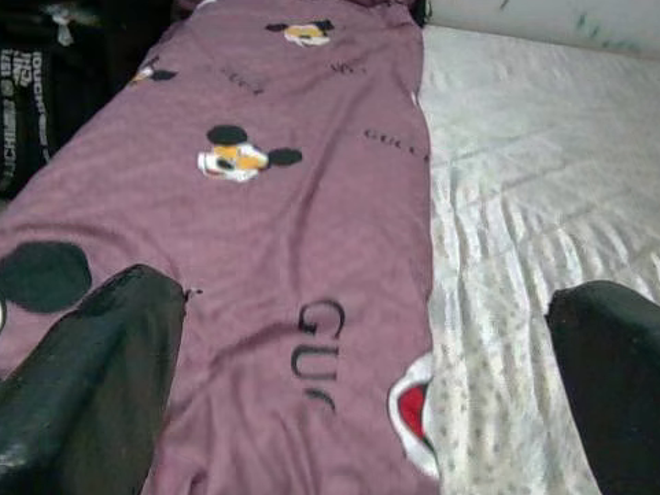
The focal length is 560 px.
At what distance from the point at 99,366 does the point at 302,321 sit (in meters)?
0.424

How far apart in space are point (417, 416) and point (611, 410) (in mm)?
360

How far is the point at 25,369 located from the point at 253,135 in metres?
0.729

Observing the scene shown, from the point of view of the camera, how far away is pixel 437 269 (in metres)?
0.619

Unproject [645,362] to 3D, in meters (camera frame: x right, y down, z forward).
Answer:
(0.041, 0.015, 0.072)

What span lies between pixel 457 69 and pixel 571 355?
110.2 centimetres

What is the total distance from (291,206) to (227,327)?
7.74 inches

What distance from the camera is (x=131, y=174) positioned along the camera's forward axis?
66.6 centimetres

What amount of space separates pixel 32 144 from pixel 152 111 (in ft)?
1.711

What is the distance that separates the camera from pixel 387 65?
999mm

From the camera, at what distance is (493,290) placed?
601 millimetres

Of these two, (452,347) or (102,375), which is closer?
(102,375)

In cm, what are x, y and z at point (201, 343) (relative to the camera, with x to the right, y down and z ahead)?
(-10.9, 8.1, 46.7)

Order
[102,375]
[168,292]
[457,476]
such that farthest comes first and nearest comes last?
[457,476]
[168,292]
[102,375]

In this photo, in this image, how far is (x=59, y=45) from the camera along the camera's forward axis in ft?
3.664

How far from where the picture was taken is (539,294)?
0.603 meters

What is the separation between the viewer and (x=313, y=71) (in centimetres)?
94.7

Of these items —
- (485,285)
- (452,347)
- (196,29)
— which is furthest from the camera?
(196,29)

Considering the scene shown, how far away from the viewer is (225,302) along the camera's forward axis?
1.674 feet

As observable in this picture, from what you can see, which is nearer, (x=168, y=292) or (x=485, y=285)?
(x=168, y=292)

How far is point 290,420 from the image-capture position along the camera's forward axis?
371 mm

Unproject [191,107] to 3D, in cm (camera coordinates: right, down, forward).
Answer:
(-19.9, -20.0, 81.1)

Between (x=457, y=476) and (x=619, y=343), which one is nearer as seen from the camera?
(x=619, y=343)
